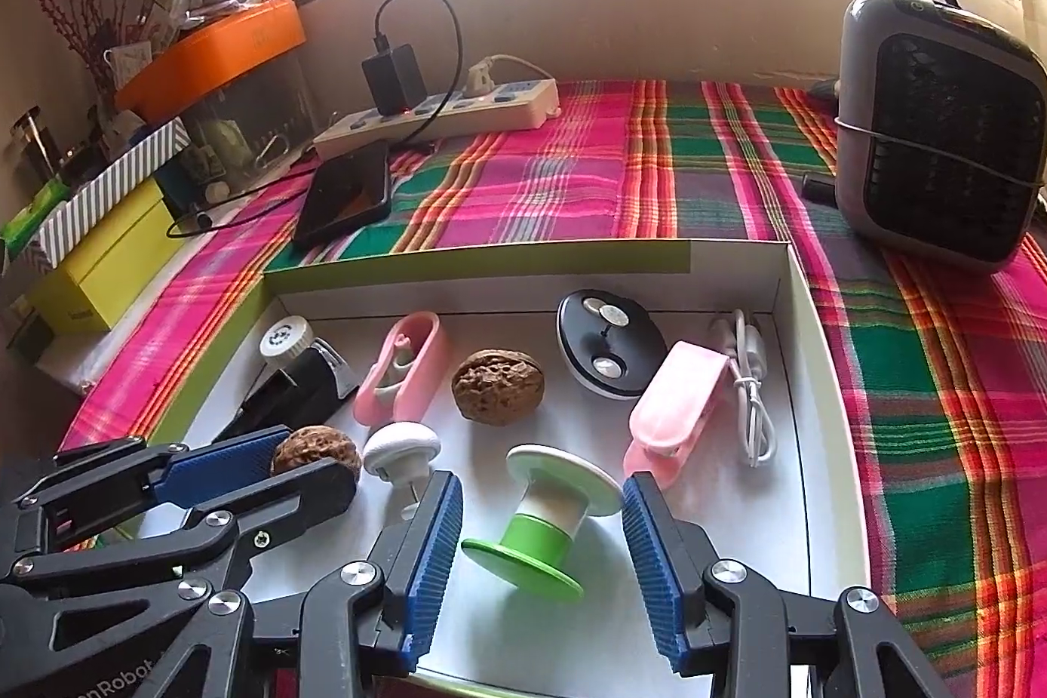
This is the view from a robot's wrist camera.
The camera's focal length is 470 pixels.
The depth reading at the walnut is 0.143 m.
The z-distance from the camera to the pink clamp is 0.122 m.
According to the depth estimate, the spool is 0.108 m from the camera.
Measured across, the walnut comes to 0.031 m.
